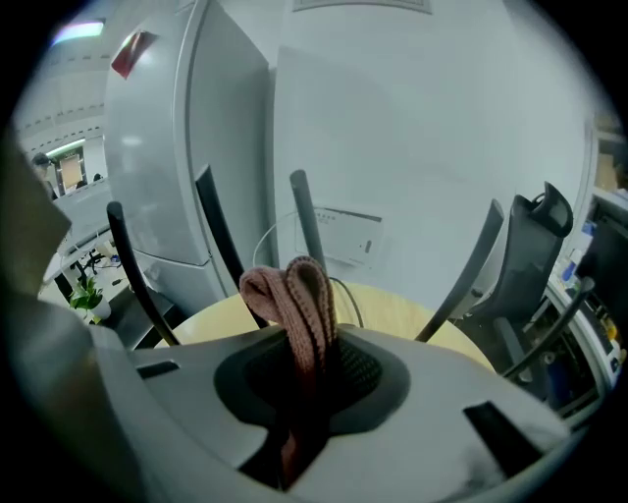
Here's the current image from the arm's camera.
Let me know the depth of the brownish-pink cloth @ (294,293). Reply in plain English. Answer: Somewhere near 7.9 cm.
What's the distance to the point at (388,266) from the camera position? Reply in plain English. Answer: The depth is 53.8 cm.
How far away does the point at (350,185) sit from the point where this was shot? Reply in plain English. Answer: The depth is 44.5 cm.
